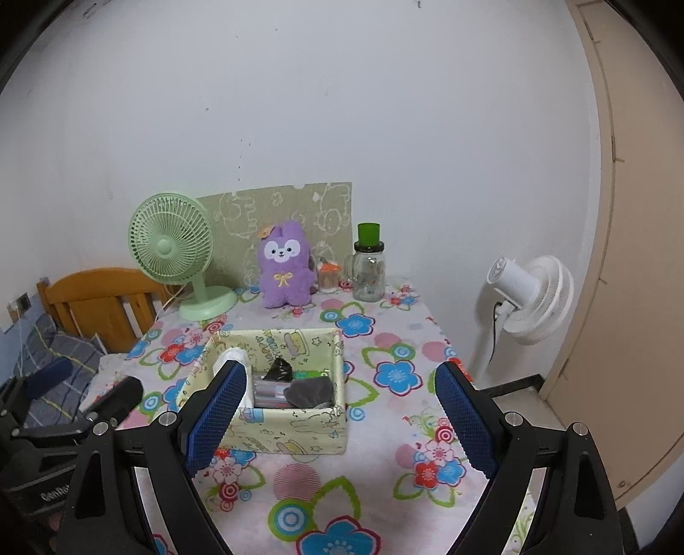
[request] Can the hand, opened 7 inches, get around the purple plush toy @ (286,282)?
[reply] yep
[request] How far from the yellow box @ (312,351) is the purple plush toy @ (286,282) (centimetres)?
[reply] The distance is about 26.8 centimetres.
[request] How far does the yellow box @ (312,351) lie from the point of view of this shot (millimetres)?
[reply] Estimated at 380 millimetres.
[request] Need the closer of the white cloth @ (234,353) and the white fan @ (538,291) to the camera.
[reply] Closer: the white cloth
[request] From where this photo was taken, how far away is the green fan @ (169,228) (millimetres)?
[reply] That's 445 millimetres.
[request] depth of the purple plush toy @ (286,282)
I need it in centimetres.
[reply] I'd estimate 61.0 centimetres.
